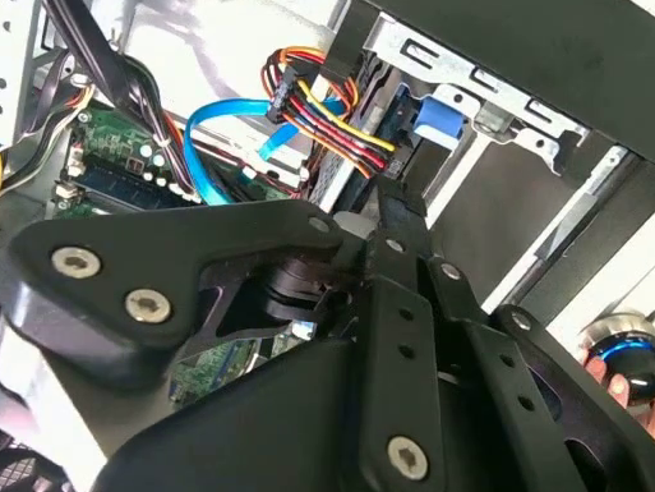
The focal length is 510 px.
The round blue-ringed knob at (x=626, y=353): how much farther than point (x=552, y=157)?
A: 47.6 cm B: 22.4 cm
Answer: B
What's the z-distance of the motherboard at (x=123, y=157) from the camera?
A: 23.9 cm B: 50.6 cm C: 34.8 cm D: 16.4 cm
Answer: C
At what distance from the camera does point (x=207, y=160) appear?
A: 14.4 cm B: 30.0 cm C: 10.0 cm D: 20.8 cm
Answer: B
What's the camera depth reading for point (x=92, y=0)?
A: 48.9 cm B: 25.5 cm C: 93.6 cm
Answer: B
